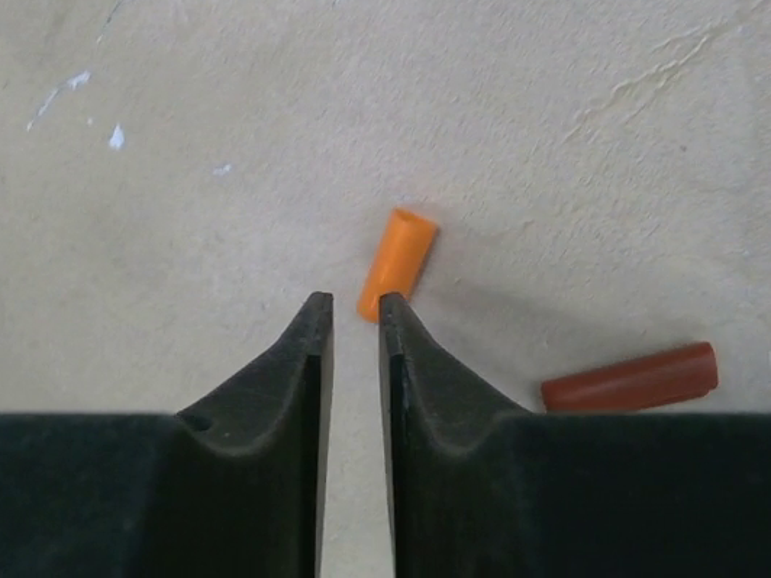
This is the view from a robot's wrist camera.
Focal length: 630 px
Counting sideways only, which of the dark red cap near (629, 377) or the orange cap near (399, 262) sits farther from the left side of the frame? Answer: the dark red cap
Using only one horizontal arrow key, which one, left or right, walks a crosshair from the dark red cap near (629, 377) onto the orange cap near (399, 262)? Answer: left
